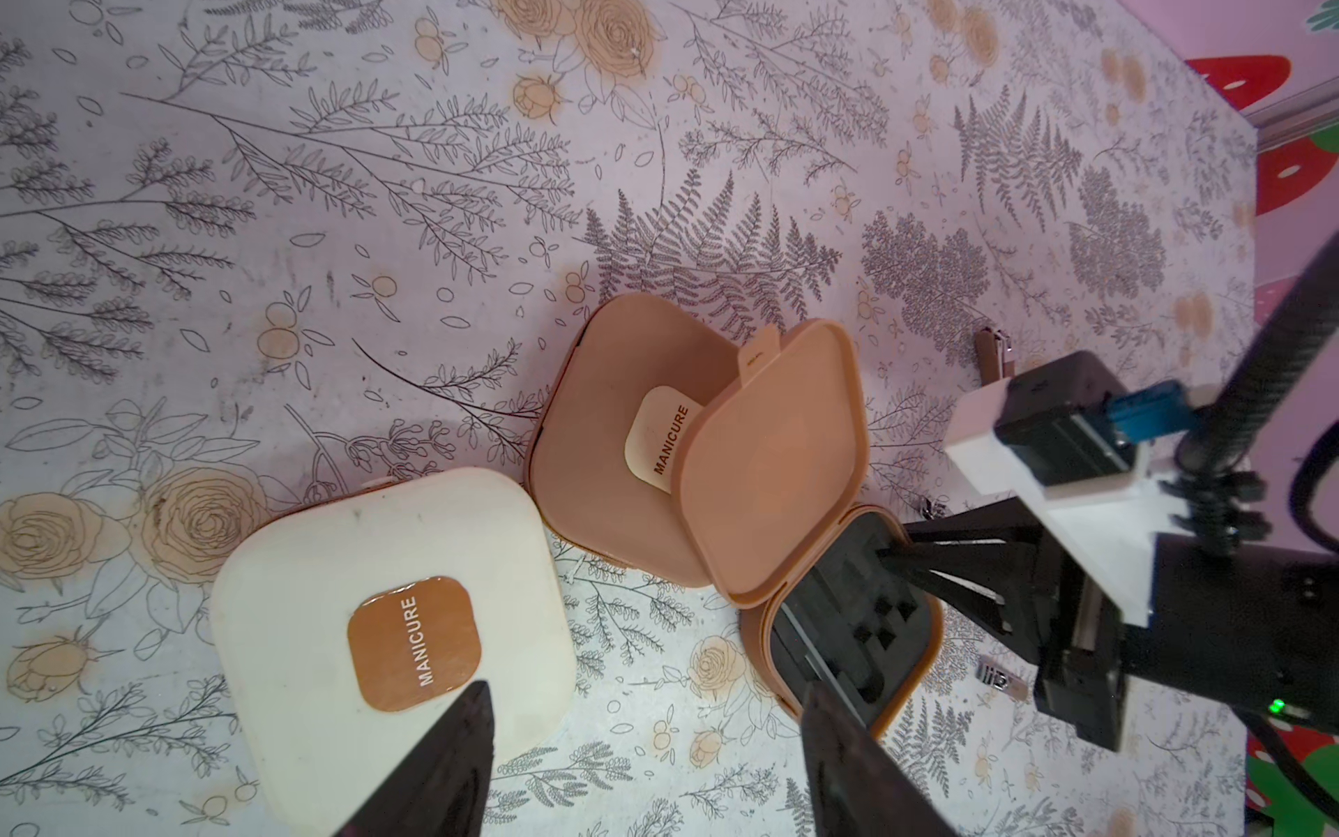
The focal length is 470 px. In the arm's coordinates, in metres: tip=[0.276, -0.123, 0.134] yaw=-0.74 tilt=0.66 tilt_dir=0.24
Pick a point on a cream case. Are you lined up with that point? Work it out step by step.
Cream case: at (392, 623)
Spot straight below the gripper: (559, 584)
Gap right in the picture ≈ -0.057 m
Gap up in the picture ≈ -0.007 m
Picture right, in the arm's axes = (cos(yaw), sin(yaw)) = (cos(-0.74), sin(-0.74)) = (0.738, -0.674)
Picture up, in the arm's axes = (-sin(yaw), cos(yaw)) = (0.674, 0.738)
Move = gap right * picture right + gap up * picture up = -0.057 * (0.738, -0.674) + (-0.007) * (0.674, 0.738) = (-0.047, 0.033) m
Target = tip + move = (0.276, -0.123) + (-0.047, 0.033) = (0.229, -0.090) m
Length of the move = sqrt((-0.047)^2 + 0.033^2) = 0.057 m
Lined up (within 0.02 m)? 0.057 >= 0.02, so no
